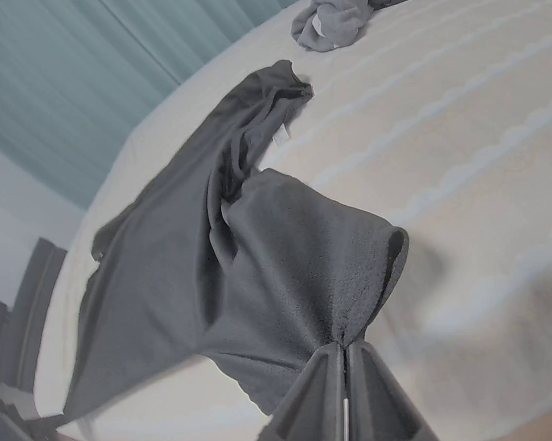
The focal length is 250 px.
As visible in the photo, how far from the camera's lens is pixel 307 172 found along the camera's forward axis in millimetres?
237

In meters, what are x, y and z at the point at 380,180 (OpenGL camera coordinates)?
(0.079, 0.031, -0.181)

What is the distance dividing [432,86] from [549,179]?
0.475 feet

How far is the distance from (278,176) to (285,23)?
30.04 inches

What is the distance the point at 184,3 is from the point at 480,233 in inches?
68.22

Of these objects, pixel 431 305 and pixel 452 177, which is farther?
pixel 452 177

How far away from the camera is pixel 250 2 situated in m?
1.172

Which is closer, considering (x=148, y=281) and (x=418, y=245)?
(x=418, y=245)

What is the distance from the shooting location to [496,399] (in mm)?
78

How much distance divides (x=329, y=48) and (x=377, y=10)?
0.157 m

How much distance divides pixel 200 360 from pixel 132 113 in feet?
6.330

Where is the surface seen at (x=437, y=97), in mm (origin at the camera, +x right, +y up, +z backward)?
(142, 114, -184)

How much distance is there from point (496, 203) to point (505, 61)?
0.169m

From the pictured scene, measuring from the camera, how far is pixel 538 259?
88 millimetres

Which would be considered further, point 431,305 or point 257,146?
point 257,146

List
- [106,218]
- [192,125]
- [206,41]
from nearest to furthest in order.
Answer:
1. [192,125]
2. [106,218]
3. [206,41]

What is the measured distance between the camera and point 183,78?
1499 mm

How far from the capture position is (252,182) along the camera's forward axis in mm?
255

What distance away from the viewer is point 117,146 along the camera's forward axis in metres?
1.828

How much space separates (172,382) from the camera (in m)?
0.213

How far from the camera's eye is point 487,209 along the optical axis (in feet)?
0.388

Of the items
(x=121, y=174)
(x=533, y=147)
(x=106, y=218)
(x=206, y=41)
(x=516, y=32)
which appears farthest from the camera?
(x=206, y=41)

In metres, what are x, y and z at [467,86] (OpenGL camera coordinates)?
(0.166, 0.124, -0.168)
